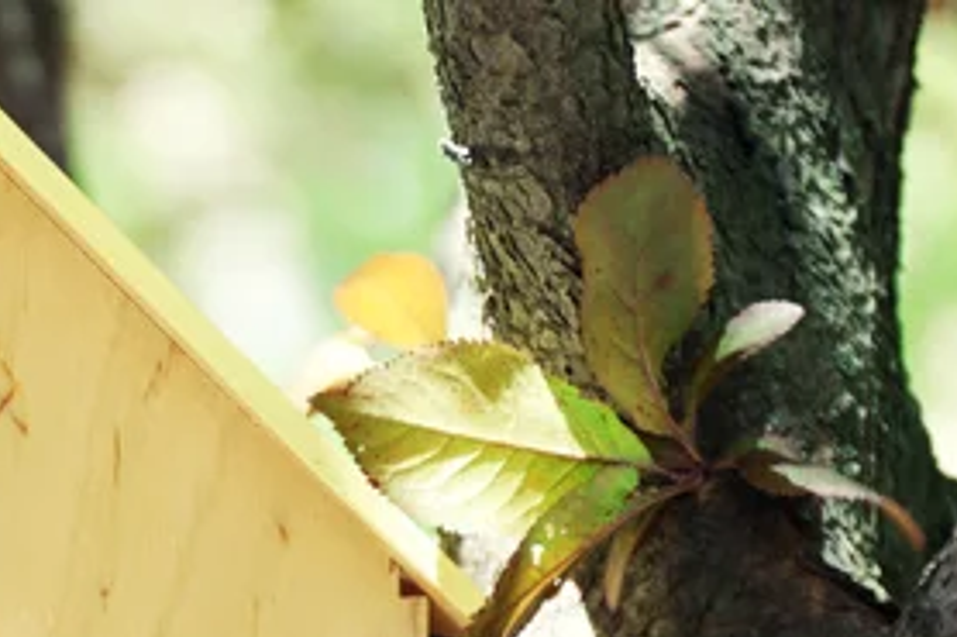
> What depth does the camera see the green leaf @ (476, 435) at?
Options: 71.4 centimeters | 107.3 centimeters
71.4 centimeters
> What's the range from the camera to the reddish leaf @ (642, 280)?
Options: 70.8 centimeters | 41.8 centimeters
70.8 centimeters
> Distance from camera: which is greater, the point at (101, 304) or the point at (796, 5)?
Options: the point at (796, 5) | the point at (101, 304)
the point at (796, 5)
